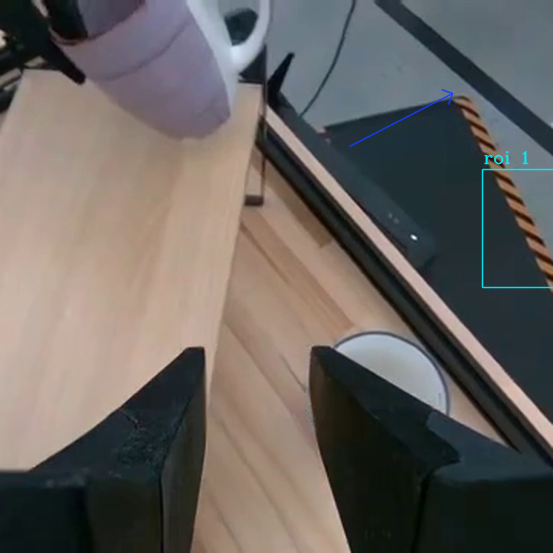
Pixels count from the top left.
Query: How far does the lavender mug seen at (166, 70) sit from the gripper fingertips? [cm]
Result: 21 centimeters
